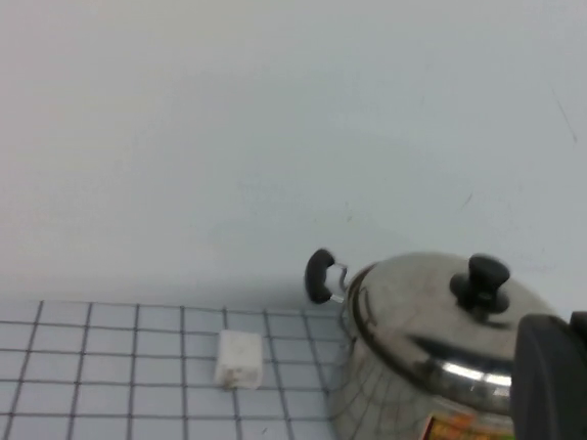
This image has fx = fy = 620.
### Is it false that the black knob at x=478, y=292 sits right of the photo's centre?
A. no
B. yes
A

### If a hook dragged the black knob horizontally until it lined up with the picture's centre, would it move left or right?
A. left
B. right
A

